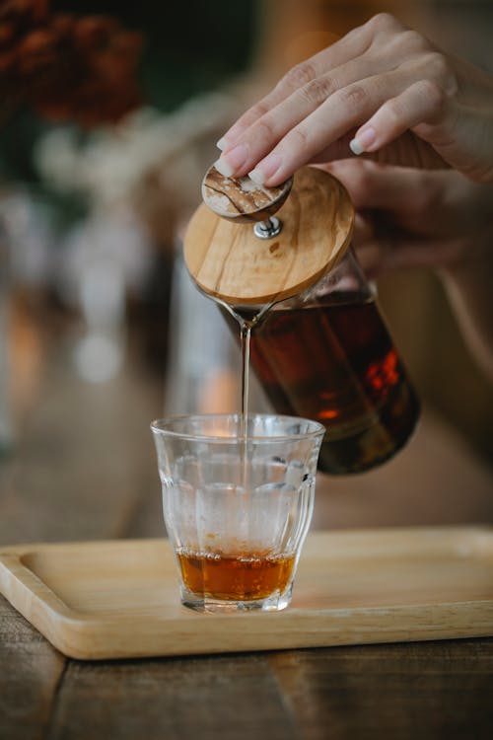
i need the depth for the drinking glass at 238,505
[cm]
Around 74.0 cm.
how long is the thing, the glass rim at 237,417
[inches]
Around 3.4 in.
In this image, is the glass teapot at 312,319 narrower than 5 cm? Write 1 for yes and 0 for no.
0
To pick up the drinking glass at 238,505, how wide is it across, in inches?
Around 3.7 in.
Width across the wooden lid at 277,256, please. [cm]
Around 8.6 cm.
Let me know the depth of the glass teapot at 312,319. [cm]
Around 81.8 cm.
